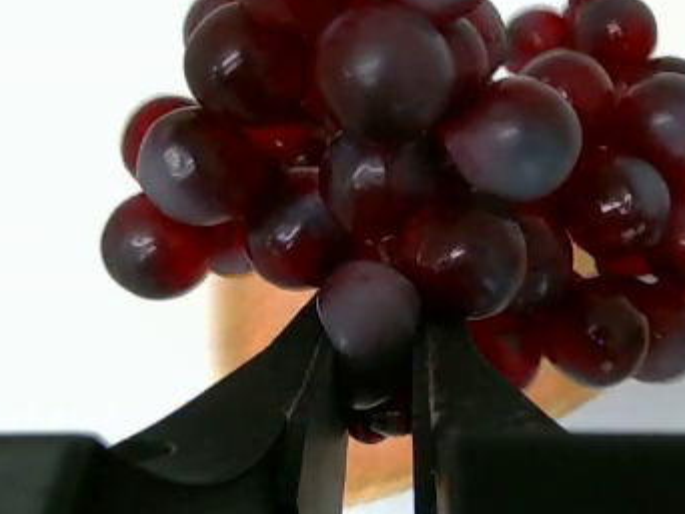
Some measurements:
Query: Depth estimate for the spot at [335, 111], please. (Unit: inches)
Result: I'd say 4.7 in.
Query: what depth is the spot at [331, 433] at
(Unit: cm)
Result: 11.1 cm.
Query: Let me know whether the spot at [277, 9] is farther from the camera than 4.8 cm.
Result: Yes.
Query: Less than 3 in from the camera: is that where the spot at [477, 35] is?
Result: No.
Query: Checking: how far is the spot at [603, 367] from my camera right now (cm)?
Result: About 14.4 cm from the camera.
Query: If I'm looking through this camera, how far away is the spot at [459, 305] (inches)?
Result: The spot at [459, 305] sits about 4.9 in away.
